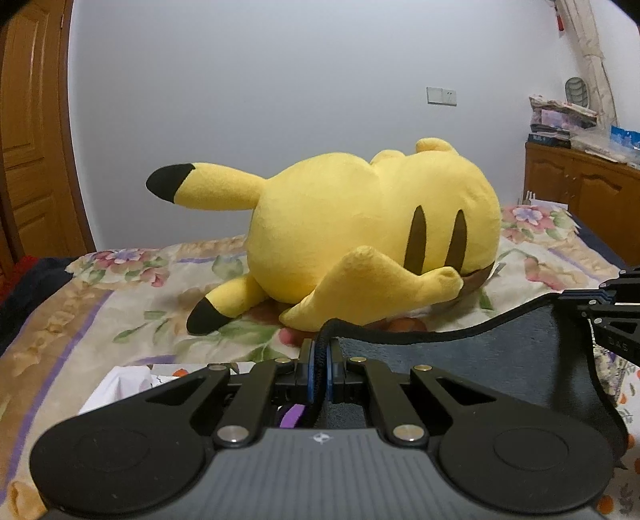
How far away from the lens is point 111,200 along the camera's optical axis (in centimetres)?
126.8

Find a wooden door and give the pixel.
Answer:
(28,139)

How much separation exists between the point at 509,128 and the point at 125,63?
2101 millimetres

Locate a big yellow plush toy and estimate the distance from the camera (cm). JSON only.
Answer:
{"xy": [359, 236], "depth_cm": 35.0}

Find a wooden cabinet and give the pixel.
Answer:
(580, 191)

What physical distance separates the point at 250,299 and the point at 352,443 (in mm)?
395

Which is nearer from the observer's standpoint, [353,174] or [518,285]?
[353,174]

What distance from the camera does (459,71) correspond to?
1.150 metres

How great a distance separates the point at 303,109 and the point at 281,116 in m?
0.109

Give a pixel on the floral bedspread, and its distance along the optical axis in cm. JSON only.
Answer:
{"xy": [120, 311], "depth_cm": 43.5}

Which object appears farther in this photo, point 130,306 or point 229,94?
point 229,94

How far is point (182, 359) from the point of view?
35.8 cm

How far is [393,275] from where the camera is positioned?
0.297 m

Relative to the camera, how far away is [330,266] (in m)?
0.347

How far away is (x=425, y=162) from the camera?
0.387 metres

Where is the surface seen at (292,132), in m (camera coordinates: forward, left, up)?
(1.256, 0.141, 0.668)

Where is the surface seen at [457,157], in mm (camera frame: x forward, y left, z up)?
(397, -205, 185)

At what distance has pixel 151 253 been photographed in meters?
0.640

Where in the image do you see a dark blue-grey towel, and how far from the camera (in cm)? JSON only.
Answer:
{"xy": [479, 360], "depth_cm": 20.2}

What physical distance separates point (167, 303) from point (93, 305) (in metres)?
0.155

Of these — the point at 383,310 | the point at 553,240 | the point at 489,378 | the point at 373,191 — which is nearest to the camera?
the point at 489,378

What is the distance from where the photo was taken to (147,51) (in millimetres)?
951
